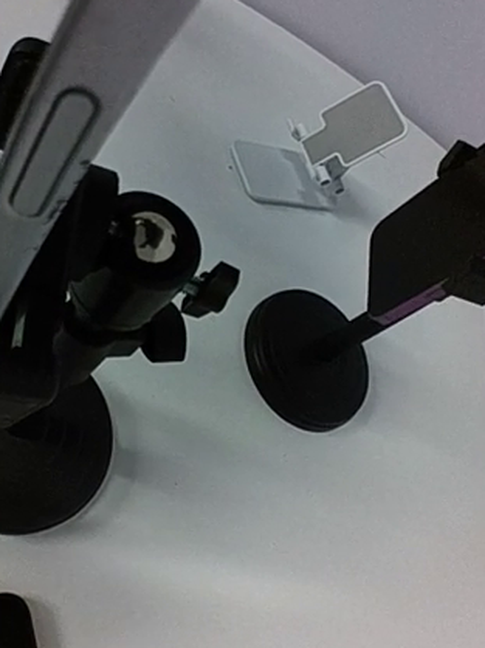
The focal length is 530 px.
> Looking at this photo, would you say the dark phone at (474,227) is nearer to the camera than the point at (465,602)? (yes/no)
yes
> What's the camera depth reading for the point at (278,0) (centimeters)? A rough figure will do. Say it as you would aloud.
sixty-four centimetres
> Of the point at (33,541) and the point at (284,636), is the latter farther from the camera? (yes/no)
yes
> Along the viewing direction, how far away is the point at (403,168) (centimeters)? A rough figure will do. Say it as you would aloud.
sixty-six centimetres
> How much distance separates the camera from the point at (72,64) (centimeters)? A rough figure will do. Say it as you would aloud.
four centimetres
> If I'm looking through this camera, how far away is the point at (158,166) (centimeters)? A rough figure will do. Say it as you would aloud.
forty-one centimetres
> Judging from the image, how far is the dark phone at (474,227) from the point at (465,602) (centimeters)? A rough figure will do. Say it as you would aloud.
thirty-five centimetres
